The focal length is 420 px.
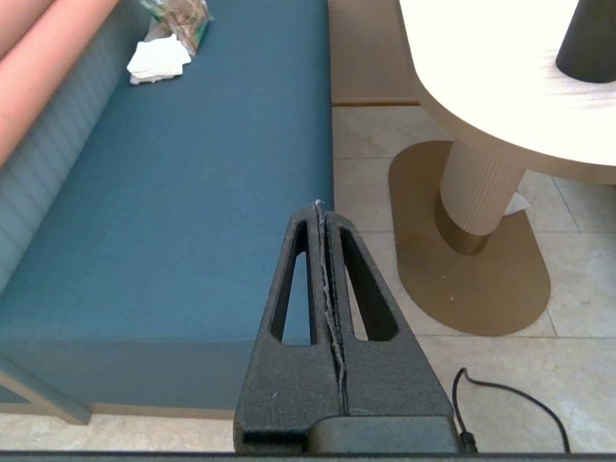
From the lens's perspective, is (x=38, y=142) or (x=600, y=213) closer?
(x=38, y=142)

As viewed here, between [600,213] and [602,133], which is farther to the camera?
[600,213]

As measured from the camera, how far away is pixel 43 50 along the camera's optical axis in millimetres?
691

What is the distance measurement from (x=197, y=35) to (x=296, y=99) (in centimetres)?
38.2

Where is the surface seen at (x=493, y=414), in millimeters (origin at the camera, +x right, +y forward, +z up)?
(411, 952, -408)

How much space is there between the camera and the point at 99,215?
71.9 cm

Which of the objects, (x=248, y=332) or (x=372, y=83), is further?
(x=372, y=83)

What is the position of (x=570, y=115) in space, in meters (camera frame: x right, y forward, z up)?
(0.235, 0.393, 0.104)

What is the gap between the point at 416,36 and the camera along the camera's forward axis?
1.614 feet

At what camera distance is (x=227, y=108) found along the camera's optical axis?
0.91 metres

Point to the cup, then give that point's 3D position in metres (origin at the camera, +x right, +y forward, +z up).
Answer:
(607, 38), at (0.266, 0.392, 0.171)

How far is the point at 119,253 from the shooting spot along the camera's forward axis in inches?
26.09

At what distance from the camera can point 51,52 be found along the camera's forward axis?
707 millimetres

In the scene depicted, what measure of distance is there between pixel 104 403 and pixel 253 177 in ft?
1.86

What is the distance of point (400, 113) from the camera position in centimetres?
162.7

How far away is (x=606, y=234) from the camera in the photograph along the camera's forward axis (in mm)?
1269

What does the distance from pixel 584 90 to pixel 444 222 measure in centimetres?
82.3

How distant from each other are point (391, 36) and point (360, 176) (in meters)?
0.51
